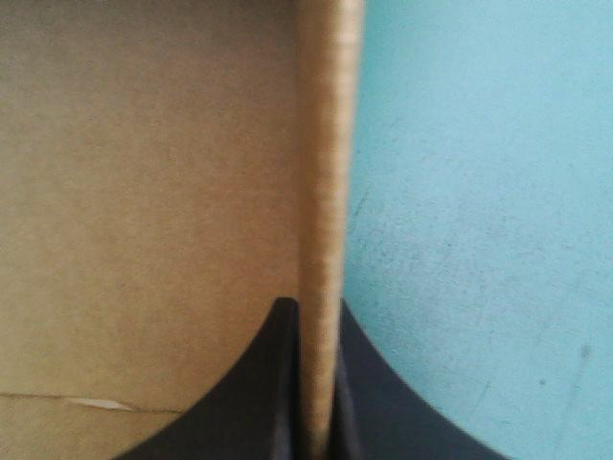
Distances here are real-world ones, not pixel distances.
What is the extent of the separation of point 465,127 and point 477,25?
0.11m

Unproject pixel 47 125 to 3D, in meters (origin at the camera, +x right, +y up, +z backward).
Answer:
(-0.101, 0.032, -0.187)

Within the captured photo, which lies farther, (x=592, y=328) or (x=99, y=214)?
(x=592, y=328)

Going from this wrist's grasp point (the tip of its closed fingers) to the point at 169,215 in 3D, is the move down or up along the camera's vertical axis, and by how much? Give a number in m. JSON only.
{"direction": "up", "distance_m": 0.029}

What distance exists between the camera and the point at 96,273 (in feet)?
0.67

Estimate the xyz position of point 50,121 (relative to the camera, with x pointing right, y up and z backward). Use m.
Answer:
(-0.100, 0.034, -0.187)

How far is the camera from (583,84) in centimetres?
40.6

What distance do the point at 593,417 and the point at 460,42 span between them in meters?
0.32

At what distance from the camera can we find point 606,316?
34.6cm

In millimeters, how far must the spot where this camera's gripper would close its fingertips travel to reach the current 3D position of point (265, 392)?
46

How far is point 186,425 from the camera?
0.07 metres

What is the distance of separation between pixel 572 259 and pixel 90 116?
0.34 meters

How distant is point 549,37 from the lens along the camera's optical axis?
42.5 centimetres

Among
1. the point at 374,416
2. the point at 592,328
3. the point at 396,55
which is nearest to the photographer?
the point at 374,416

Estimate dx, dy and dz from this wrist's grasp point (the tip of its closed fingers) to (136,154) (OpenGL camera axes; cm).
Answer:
(-6.8, 5.3, -6.5)

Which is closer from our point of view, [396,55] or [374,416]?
[374,416]

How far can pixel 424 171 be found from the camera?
0.40m

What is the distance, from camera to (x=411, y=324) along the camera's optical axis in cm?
36.4

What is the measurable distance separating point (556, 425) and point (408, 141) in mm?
240

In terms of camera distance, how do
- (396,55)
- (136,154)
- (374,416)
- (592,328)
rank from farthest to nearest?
(396,55) > (592,328) > (136,154) > (374,416)

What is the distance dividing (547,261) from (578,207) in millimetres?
51

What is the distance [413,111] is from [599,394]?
25.7 centimetres

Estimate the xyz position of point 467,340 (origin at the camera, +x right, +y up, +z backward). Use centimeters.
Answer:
(12.1, -9.9, -35.4)

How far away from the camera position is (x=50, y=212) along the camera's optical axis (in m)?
0.20

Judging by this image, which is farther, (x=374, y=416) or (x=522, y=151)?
(x=522, y=151)

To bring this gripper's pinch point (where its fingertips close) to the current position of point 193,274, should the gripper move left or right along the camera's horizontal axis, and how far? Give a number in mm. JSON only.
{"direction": "left", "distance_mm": 48}

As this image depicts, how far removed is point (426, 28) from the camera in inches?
17.61
